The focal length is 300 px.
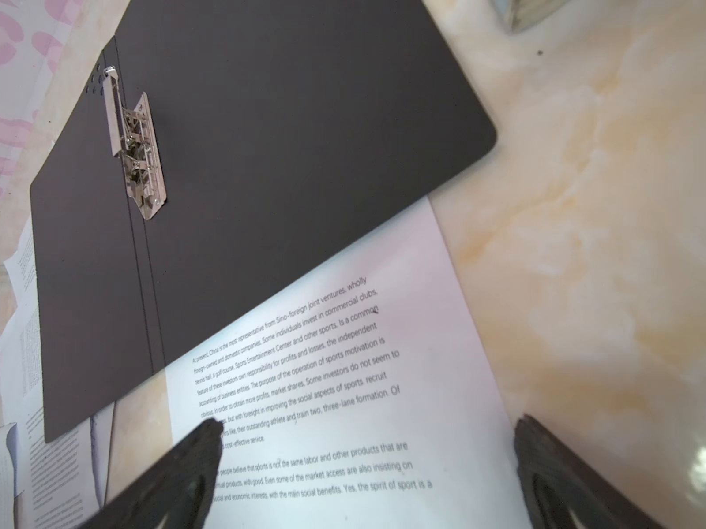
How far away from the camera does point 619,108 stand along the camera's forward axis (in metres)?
0.09

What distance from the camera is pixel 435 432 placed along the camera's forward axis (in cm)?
10.9

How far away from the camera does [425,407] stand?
11.1cm

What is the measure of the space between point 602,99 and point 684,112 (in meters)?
0.02

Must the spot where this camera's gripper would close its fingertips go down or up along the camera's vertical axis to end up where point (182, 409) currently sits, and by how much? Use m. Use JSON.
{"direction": "down", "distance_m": 0.038}

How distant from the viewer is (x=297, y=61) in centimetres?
15.6

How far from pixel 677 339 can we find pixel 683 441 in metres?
0.03

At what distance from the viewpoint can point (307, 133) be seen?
5.85 inches

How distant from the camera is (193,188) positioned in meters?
0.20

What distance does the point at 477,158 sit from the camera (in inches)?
4.09

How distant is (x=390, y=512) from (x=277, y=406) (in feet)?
0.23

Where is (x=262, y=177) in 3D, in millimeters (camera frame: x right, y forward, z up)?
(-49, 165, 45)

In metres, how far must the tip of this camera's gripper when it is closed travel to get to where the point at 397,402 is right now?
0.03

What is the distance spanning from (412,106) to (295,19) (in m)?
0.09

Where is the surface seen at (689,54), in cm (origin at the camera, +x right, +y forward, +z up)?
(9.2, 7.7, 5.4)

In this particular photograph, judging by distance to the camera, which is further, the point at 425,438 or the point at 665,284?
the point at 425,438

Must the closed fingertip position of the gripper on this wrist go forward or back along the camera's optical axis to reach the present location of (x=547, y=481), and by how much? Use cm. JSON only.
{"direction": "back", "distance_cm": 2.0}

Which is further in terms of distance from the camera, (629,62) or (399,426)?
(399,426)

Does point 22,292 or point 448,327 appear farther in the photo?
point 22,292

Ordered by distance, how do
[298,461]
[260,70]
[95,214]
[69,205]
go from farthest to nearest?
[69,205] → [95,214] → [260,70] → [298,461]

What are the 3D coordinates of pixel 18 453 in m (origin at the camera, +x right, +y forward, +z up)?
(-0.413, 0.385, -0.219)

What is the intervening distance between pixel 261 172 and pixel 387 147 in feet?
0.25

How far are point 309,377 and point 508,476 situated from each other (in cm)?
8.7

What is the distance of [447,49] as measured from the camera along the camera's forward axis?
0.369 ft

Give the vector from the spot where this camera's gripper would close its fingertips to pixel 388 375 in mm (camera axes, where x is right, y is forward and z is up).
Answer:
(12, 26, 8)

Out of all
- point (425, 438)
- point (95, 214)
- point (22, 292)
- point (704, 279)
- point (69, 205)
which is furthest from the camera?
point (22, 292)

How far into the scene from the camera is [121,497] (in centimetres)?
6.7
